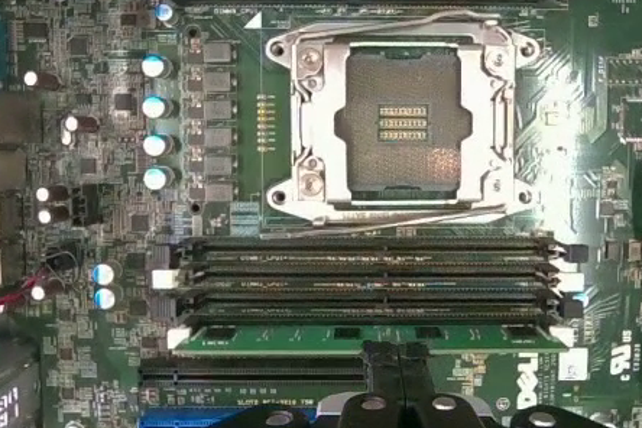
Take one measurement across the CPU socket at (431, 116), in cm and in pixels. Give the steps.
True size ≈ 8.3 cm
Edge pixels: (291, 119), (514, 115)
Apparent size = √((514 - 291)² + (119 - 115)²) = 223 px
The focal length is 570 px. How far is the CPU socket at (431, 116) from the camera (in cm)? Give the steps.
Depth = focal length × true size / apparent size = 570 × 8.3 / 223 = 21.2 cm
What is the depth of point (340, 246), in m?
0.22
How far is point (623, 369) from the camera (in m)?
0.22
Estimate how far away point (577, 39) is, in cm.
21.6
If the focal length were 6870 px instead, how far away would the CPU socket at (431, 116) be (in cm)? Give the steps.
Depth = focal length × true size / apparent size = 6870 × 8.3 / 223 = 255.7 cm
